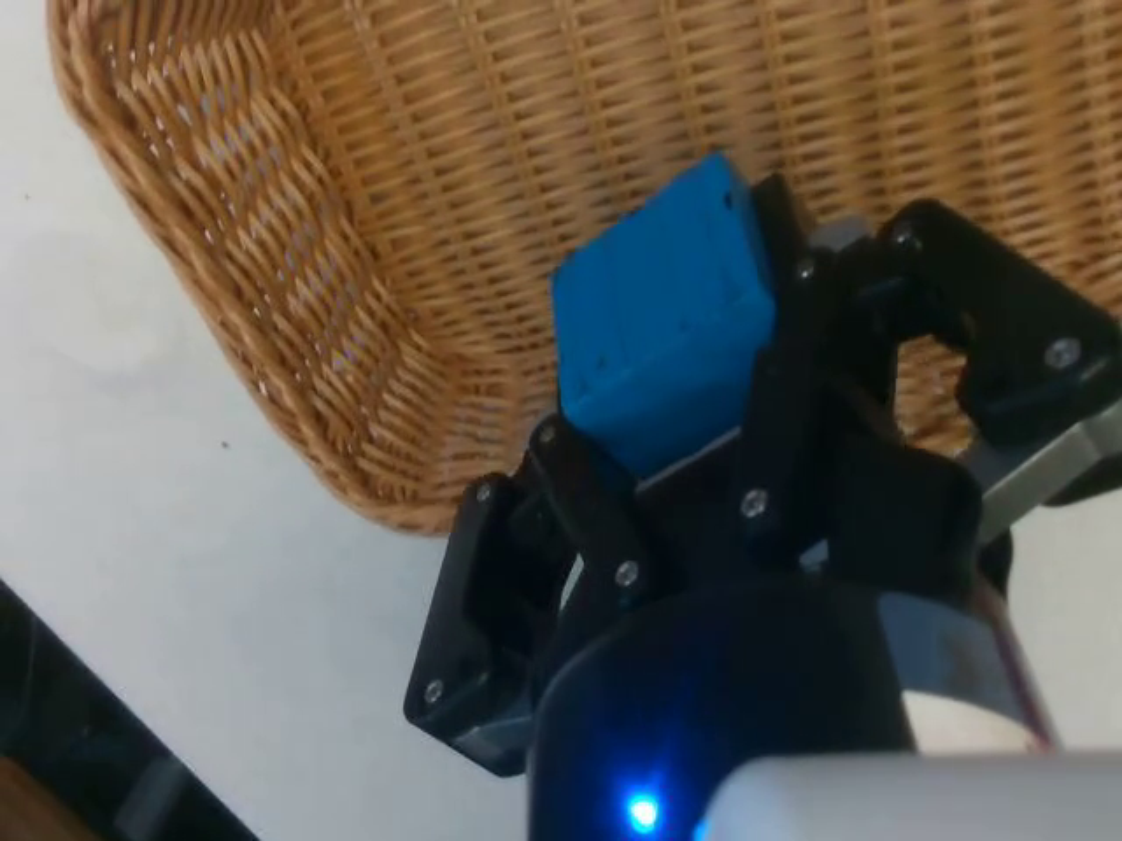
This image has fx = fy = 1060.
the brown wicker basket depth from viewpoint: 33.1 cm
